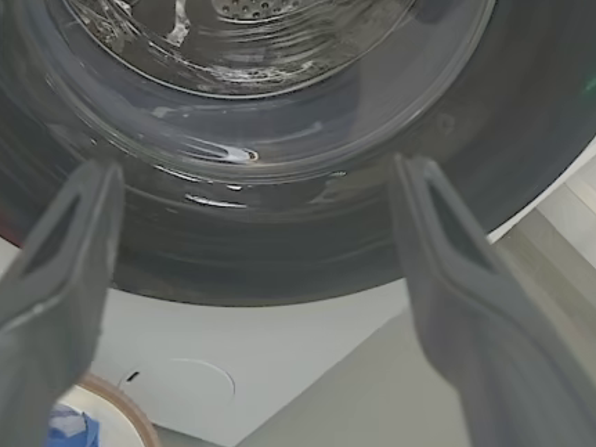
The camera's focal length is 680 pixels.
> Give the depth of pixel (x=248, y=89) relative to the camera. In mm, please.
It's 511 millimetres away.
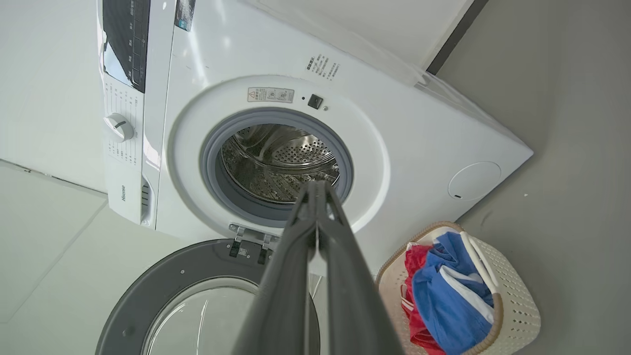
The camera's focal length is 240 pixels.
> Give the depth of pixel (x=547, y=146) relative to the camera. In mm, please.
It's 494 millimetres away.
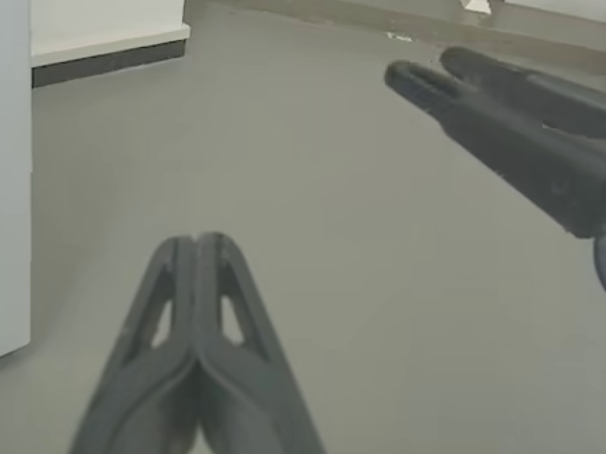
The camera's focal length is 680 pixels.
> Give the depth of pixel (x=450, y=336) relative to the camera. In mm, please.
It's 956 millimetres away.
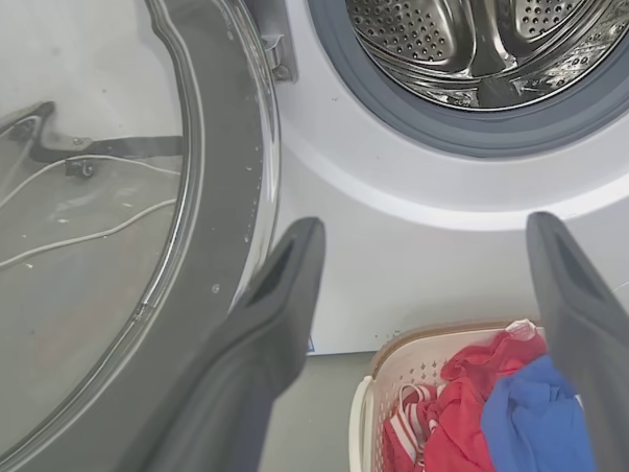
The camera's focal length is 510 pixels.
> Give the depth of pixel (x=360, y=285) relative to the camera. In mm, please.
It's 606 millimetres away.
